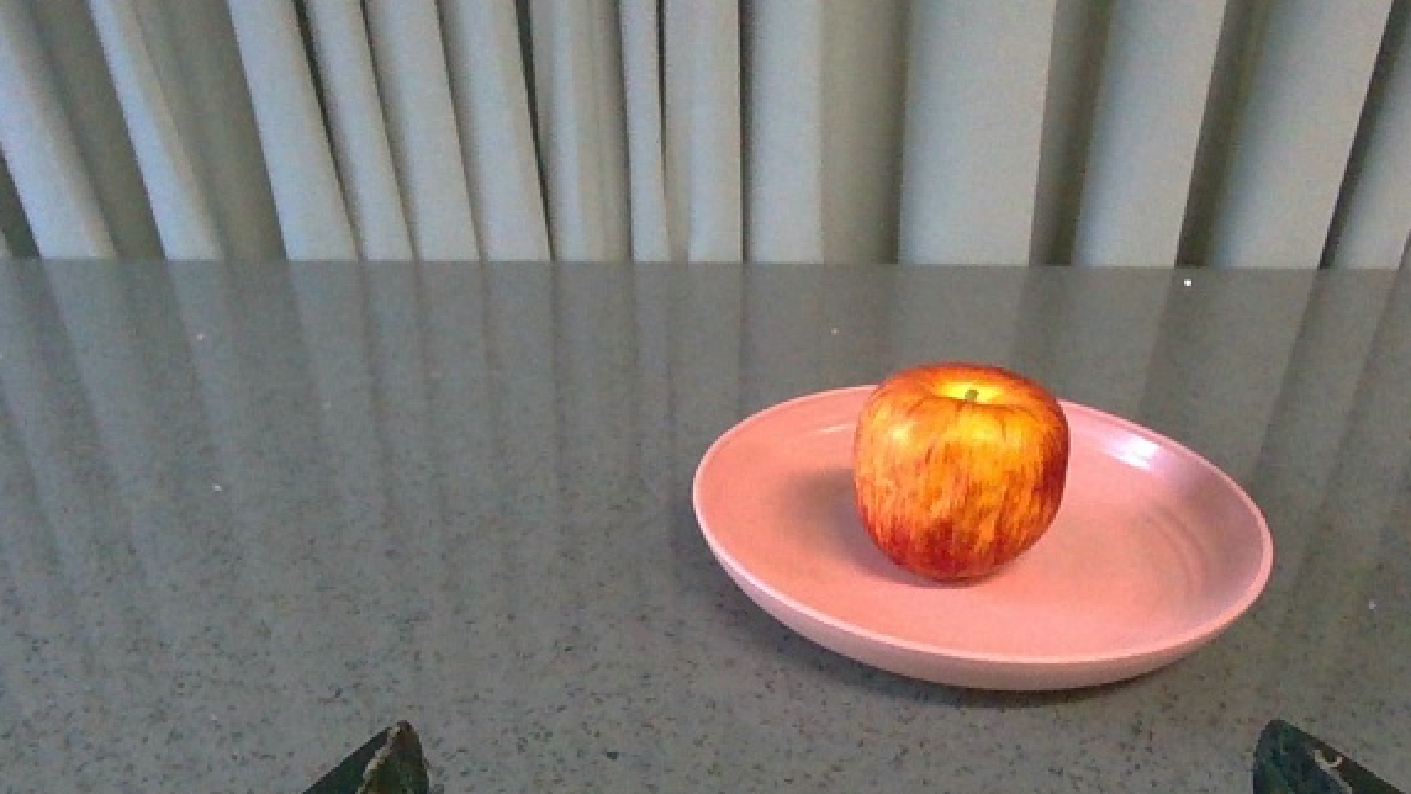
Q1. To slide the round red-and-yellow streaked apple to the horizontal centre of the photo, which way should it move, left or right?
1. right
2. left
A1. 2

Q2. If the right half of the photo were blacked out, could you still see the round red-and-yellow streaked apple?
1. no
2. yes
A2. 1

